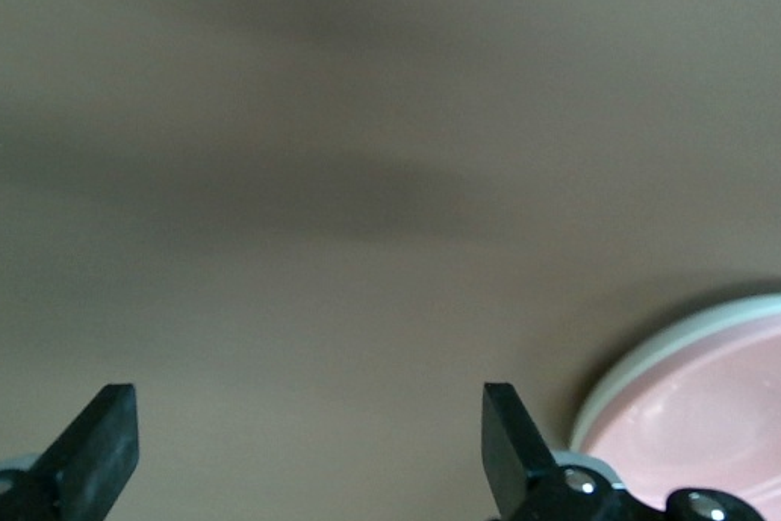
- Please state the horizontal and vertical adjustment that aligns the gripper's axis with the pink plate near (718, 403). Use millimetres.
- Right: 202 mm, then down: 69 mm
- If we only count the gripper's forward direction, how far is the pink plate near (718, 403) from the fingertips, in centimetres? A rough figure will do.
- 13 cm
